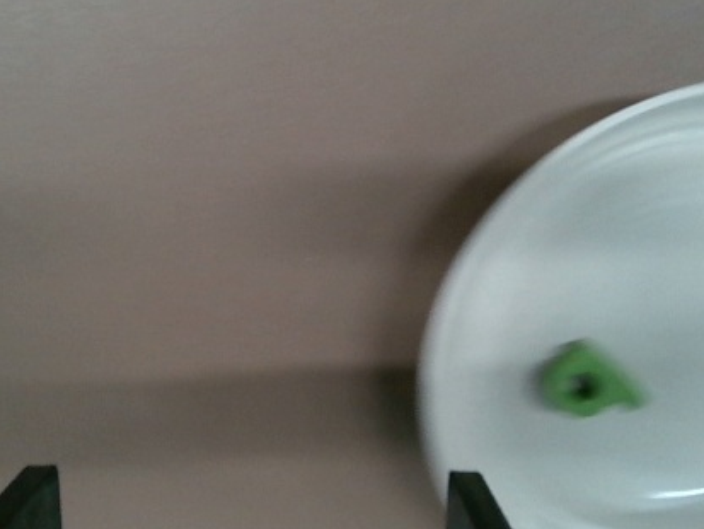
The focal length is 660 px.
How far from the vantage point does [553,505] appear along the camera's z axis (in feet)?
0.85

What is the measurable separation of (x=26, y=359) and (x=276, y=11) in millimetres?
158

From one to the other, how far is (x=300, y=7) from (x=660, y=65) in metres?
0.12

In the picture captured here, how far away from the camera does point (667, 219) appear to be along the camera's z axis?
234 mm

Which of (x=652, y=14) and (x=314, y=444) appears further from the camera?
(x=314, y=444)

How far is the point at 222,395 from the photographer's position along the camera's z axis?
0.820 ft

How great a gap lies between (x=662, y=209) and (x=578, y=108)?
1.78 inches

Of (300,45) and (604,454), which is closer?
(300,45)

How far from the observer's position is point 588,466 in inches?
10.19

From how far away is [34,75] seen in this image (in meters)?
0.22

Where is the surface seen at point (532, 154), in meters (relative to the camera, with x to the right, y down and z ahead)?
(0.062, -0.038, 0.231)

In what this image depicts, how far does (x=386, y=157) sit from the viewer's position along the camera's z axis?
22.9 cm

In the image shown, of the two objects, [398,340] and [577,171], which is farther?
[398,340]

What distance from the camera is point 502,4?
218 millimetres

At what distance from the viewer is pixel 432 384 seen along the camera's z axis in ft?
0.75

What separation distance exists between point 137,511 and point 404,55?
203 mm

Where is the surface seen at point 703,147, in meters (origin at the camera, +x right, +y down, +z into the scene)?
(0.116, -0.039, 0.225)

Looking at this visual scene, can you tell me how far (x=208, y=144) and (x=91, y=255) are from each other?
0.06 metres

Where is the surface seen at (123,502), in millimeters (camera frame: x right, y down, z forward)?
(-92, 96, 261)

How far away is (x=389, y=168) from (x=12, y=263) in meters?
0.14

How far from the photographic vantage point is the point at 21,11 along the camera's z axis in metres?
0.21
